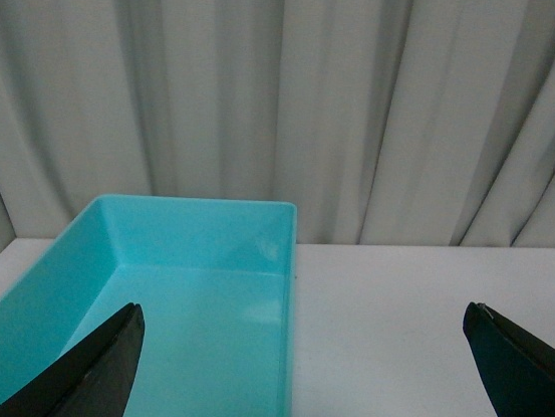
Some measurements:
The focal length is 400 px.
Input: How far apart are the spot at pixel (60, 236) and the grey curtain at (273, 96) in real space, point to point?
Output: 27.7 centimeters
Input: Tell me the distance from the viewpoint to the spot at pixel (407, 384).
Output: 38.3 centimeters
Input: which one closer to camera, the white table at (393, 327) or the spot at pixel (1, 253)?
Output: The white table at (393, 327)
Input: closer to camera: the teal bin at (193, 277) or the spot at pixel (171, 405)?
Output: The spot at pixel (171, 405)
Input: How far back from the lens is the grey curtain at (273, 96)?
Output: 46.9 centimeters
